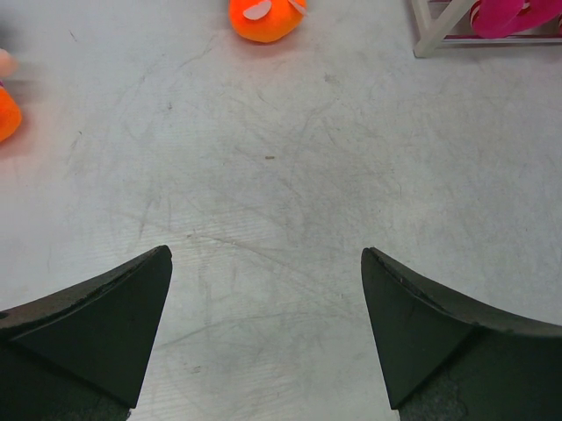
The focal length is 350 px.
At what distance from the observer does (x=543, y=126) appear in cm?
45.9

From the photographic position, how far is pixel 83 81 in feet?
1.211

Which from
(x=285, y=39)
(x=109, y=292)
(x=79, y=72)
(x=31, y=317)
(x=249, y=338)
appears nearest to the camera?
(x=31, y=317)

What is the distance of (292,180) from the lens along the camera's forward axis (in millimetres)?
386

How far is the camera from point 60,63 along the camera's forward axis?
1.209 ft

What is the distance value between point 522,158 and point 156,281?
48.8 cm

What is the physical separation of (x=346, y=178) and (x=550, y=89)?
33.6 cm

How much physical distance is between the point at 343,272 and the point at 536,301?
241 millimetres

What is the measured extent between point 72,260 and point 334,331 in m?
0.271

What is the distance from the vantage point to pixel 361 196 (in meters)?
0.395

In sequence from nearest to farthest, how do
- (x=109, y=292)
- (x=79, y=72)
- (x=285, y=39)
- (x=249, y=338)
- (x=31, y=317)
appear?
(x=31, y=317), (x=109, y=292), (x=249, y=338), (x=79, y=72), (x=285, y=39)

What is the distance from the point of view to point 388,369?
11.4 centimetres

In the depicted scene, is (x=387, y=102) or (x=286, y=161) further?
(x=387, y=102)

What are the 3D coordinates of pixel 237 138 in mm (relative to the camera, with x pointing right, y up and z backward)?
(-46, 85, -385)

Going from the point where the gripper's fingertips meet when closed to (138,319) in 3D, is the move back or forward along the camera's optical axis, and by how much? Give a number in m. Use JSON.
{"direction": "back", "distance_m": 0.035}

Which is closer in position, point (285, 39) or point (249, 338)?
point (249, 338)

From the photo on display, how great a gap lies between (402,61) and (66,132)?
1.333 feet

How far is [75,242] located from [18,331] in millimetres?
313

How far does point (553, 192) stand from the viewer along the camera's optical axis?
0.440 meters

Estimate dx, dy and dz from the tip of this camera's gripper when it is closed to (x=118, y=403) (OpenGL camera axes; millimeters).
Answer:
(-42, -38, 49)

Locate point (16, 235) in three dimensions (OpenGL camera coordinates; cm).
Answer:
(-25.3, -2.0, -32.9)

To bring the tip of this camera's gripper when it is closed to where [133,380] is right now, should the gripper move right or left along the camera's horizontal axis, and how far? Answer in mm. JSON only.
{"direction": "left", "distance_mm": 42}

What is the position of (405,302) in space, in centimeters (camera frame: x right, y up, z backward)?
(3.6, -2.5, -9.8)

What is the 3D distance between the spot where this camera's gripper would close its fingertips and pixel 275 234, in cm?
22.1

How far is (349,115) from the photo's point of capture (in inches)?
16.30

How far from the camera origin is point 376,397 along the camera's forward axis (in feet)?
1.156
